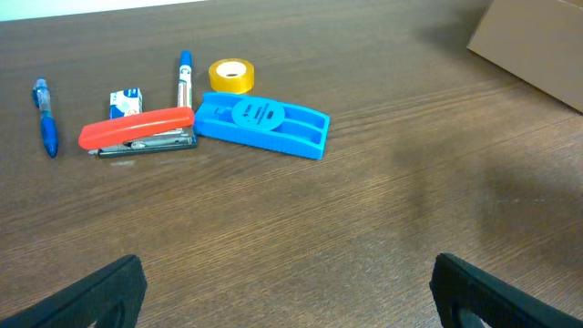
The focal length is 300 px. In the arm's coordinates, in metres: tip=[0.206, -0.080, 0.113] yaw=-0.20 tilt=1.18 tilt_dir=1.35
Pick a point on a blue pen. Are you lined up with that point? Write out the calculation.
Blue pen: at (41, 95)
Going straight down, the gripper lands: below the picture
Error right in the picture ≈ -0.272 m
Error up in the picture ≈ 0.233 m
Picture right, in the arm's axes = (cos(yaw), sin(yaw)) = (cos(-0.20), sin(-0.20)) = (0.980, -0.199)
Picture up, in the arm's axes = (-sin(yaw), cos(yaw)) = (0.199, 0.980)
Move = error right × picture right + error up × picture up = -0.272 × (0.980, -0.199) + 0.233 × (0.199, 0.980) = (-0.220, 0.282) m
Target = tip + move = (0.206, -0.080) + (-0.220, 0.282) = (-0.014, 0.202) m
Distance to move = √((-0.220)² + 0.282²) = 0.358 m
Lined up (within 0.02 m)? 0.358 ≥ 0.02, so no
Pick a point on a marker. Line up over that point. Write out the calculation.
Marker: at (185, 71)
Going straight down, the gripper lands: below the picture
Error right in the picture ≈ -0.126 m
Error up in the picture ≈ 0.287 m
Picture right, in the arm's axes = (cos(yaw), sin(yaw)) = (cos(-0.20), sin(-0.20)) = (0.980, -0.199)
Picture up, in the arm's axes = (-sin(yaw), cos(yaw)) = (0.199, 0.980)
Move = error right × picture right + error up × picture up = -0.126 × (0.980, -0.199) + 0.287 × (0.199, 0.980) = (-0.066, 0.306) m
Target = tip + move = (0.206, -0.080) + (-0.066, 0.306) = (0.140, 0.226) m
Distance to move = √((-0.066)² + 0.306²) = 0.313 m
Lined up to begin with (within 0.02 m)? 0.313 ≥ 0.02, so no
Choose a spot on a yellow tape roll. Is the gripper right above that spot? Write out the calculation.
Yellow tape roll: at (231, 72)
Going straight down, the gripper lands: below the picture
Error right in the picture ≈ -0.069 m
Error up in the picture ≈ 0.284 m
Picture right, in the arm's axes = (cos(yaw), sin(yaw)) = (cos(-0.20), sin(-0.20)) = (0.980, -0.199)
Picture up, in the arm's axes = (-sin(yaw), cos(yaw)) = (0.199, 0.980)
Move = error right × picture right + error up × picture up = -0.069 × (0.980, -0.199) + 0.284 × (0.199, 0.980) = (-0.011, 0.292) m
Target = tip + move = (0.206, -0.080) + (-0.011, 0.292) = (0.195, 0.212) m
Distance to move = √((-0.011)² + 0.292²) = 0.292 m
Lined up (within 0.02 m)? 0.292 ≥ 0.02, so no
